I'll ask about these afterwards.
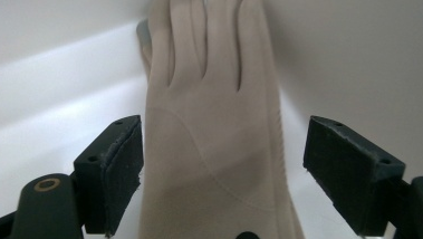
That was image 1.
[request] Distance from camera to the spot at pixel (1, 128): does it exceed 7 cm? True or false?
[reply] True.
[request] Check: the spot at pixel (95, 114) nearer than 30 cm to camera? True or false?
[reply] True.
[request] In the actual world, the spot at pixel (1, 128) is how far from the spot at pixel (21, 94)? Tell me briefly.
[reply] roughly 2.8 cm
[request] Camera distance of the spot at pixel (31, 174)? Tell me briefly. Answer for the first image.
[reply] Its depth is about 15.3 cm.
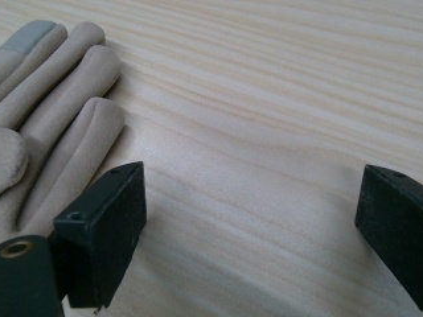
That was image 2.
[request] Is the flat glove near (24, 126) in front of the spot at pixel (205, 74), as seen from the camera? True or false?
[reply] True.
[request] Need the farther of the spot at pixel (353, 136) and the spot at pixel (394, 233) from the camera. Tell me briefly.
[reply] It would be the spot at pixel (353, 136).
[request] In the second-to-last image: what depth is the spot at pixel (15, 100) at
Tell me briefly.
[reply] Maybe 16.8 cm.
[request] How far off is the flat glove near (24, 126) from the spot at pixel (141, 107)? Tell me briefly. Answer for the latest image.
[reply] ~4.6 cm
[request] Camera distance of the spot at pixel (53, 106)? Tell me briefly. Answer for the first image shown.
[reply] Its depth is about 17.1 cm.
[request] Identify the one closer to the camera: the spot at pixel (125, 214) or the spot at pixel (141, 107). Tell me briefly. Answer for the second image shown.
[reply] Should be the spot at pixel (125, 214).
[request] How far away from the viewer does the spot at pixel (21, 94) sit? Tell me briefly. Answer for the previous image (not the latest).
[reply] Around 17.1 cm.
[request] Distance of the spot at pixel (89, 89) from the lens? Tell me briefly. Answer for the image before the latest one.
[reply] I'd say 17.9 cm.
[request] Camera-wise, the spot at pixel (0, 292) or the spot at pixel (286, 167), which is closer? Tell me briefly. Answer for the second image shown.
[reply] The spot at pixel (0, 292), it seems.
